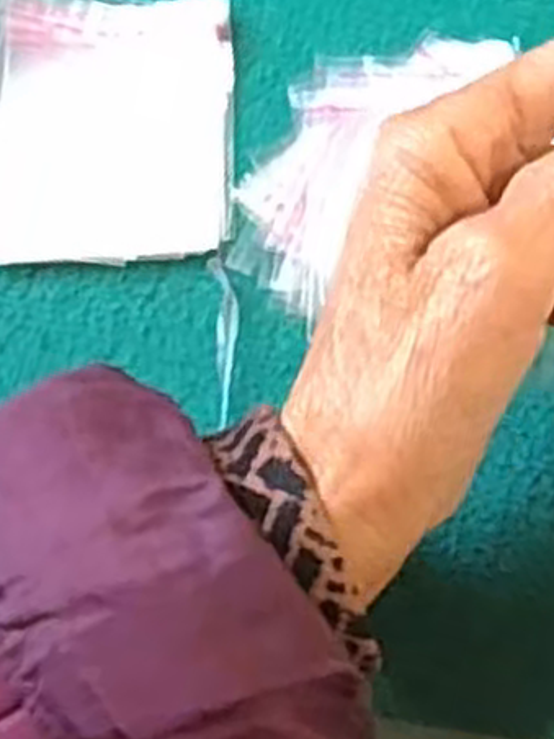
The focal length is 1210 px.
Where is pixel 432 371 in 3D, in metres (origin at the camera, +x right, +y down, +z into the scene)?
(0.031, 0.000, 0.236)

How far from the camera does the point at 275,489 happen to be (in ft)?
0.811

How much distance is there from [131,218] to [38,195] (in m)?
0.030

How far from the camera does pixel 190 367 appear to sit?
13.82 inches

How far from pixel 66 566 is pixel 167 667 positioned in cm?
2.8

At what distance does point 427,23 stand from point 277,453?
199mm

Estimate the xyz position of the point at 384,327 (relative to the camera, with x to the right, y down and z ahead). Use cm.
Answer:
(2.2, -0.9, 24.2)

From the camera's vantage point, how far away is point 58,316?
1.187 ft

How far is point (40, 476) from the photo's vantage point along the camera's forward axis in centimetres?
25.7

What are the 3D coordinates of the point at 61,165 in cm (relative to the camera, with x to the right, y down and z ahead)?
(-6.6, -6.4, 37.8)

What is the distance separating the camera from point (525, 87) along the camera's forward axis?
0.842ft

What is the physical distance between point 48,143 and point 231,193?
61 mm

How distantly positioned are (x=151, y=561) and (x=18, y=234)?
0.531 ft

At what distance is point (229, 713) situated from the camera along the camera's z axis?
238 mm

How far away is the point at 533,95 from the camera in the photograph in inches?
10.13

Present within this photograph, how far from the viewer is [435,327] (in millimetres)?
236

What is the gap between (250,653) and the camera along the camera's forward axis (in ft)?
0.776
